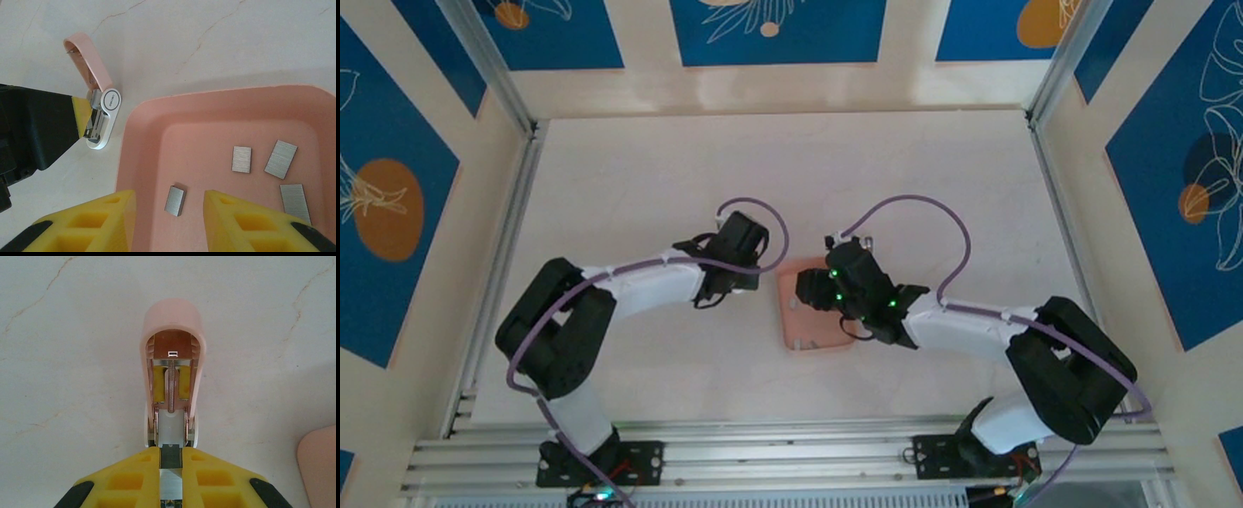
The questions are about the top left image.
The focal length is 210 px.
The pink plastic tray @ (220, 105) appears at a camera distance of 0.136 m.
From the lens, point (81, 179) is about 0.224 m away.
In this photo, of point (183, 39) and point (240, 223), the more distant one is point (183, 39).
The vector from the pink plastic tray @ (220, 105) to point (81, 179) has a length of 0.172 m.
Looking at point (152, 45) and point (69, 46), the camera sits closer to point (69, 46).
